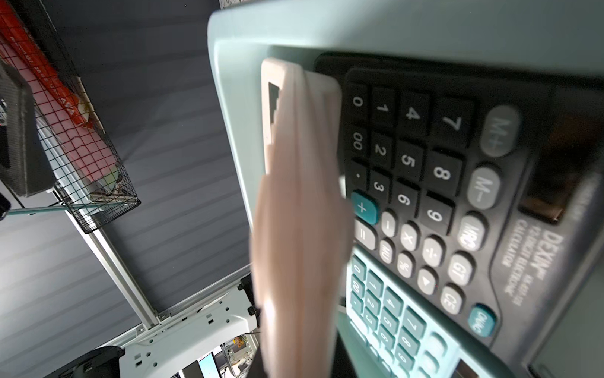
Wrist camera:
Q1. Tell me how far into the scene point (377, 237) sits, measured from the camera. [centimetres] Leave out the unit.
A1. 16.9

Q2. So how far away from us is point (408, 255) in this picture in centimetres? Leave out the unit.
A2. 14.9

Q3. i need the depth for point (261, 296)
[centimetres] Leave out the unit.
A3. 6.2

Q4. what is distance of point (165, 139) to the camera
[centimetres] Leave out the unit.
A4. 56.0

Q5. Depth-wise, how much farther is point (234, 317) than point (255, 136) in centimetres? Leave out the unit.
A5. 26.4

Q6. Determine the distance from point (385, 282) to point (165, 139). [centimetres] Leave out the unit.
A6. 55.2

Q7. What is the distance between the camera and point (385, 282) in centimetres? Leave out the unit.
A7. 17.9

